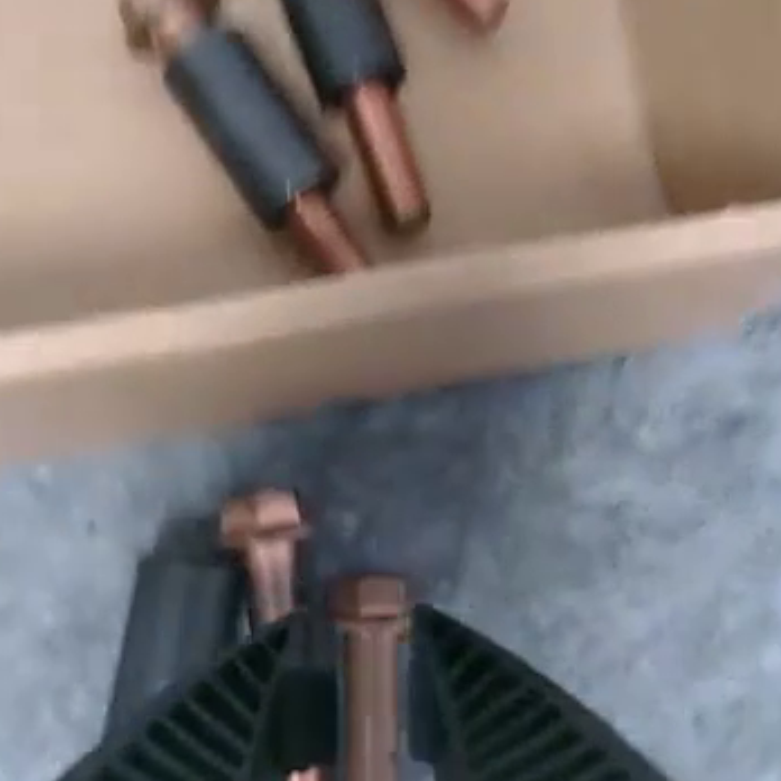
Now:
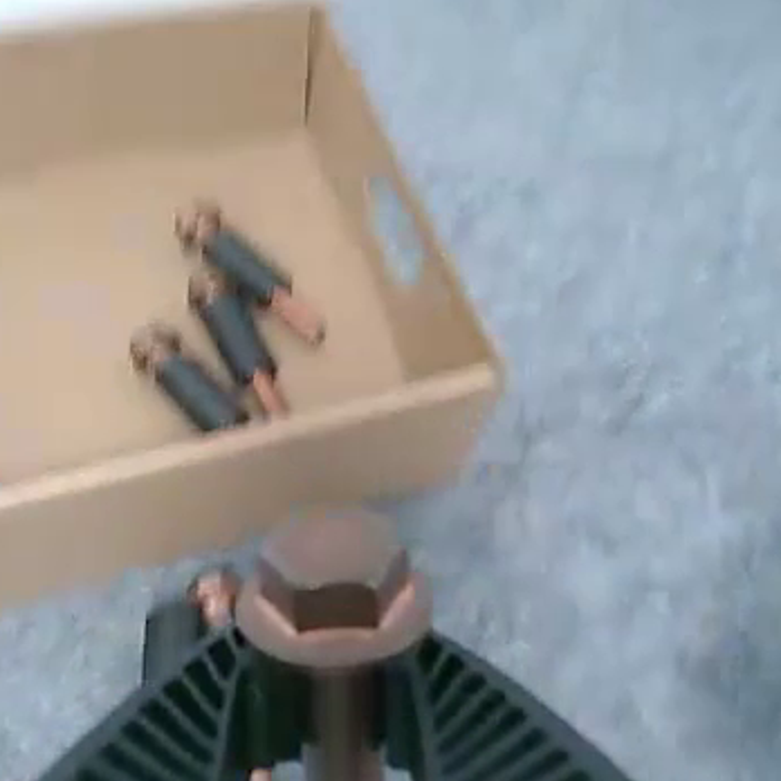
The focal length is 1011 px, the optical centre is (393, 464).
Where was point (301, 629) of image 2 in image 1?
moved
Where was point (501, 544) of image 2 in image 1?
[769, 468]
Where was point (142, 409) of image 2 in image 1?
[140, 121]
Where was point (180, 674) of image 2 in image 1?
on the gripper
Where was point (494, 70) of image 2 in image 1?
out of view
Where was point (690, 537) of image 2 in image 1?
out of view
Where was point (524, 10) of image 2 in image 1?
out of view
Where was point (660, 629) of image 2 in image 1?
out of view
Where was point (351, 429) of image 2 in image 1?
[564, 293]
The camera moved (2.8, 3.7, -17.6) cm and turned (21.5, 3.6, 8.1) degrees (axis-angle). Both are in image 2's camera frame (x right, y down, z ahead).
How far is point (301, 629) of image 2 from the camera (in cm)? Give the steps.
Match in image 1: it moved, so can't triangulate
Depth ~ 11.5 cm
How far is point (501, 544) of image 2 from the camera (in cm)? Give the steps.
Match in image 1: (769, 468)
Lens distortion: small
Without the rotation = (769, 468) rotated by (-21.5, -3.6, -8.1) degrees = (744, 808)
Parallax in y = 808 - 544 = 264 px
Pixels from centre = 808 - 464 = 344 px
Depth = (focal length * move down - pixels from centre * move ahead) / parallax = (1011 * 3.7 - 344 * (-17.6)) / 264 = (3740.7 - (-6054.4)) / 264 = 9795.1 / 264 = 37.1 cm
